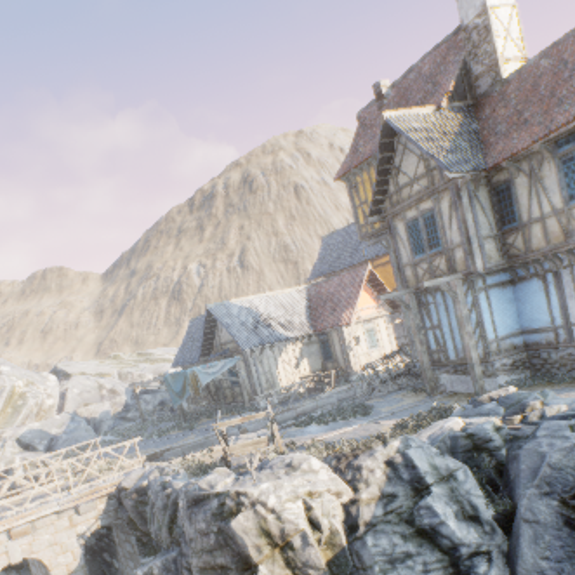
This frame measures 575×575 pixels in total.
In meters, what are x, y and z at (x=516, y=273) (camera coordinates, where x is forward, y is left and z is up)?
(19.65, -7.53, 0.26)

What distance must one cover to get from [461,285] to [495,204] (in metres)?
2.72

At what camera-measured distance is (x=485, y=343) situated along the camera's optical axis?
1918 cm

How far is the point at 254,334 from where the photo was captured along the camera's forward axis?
3167 centimetres

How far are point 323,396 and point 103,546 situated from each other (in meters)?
12.9

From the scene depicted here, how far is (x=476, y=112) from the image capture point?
21.9 m

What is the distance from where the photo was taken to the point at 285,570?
11751 millimetres

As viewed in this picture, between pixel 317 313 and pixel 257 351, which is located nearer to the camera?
pixel 257 351

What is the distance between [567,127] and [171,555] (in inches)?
620

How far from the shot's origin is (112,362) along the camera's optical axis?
53.9m

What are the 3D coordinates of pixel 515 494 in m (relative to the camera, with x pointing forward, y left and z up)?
(11.72, -4.84, -4.46)

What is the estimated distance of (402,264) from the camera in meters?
22.2

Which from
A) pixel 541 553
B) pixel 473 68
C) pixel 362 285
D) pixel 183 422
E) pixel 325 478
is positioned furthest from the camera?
pixel 362 285

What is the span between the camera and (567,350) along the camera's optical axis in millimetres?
18086

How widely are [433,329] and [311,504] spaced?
11039mm

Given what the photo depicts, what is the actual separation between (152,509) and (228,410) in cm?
1537

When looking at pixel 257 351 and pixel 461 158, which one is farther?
pixel 257 351

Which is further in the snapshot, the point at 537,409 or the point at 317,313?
the point at 317,313

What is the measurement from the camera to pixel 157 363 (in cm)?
4908

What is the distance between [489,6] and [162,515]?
1972cm

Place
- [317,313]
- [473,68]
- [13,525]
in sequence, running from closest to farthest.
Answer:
[13,525]
[473,68]
[317,313]

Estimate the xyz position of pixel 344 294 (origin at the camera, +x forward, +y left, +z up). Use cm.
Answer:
(3328, -322, -65)

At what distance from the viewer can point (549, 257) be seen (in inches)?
710
